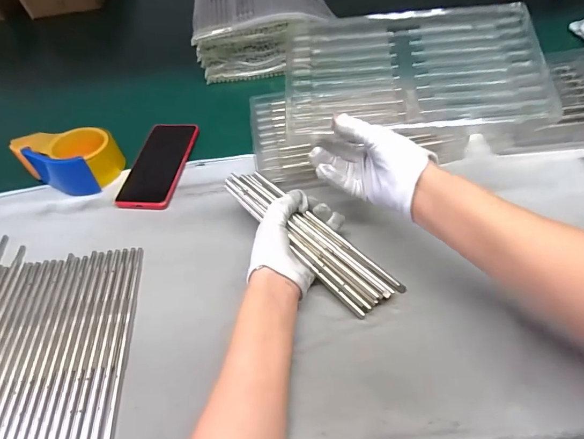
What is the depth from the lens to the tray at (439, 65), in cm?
43.4
